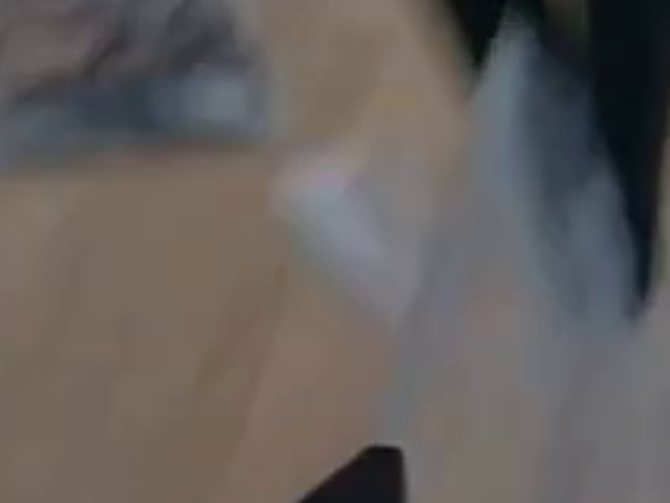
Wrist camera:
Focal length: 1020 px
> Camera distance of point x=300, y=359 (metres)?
0.361
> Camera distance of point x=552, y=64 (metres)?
0.126
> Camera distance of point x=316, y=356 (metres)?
0.363
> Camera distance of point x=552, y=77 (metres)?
0.126
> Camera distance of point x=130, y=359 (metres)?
0.354
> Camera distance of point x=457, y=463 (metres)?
0.353
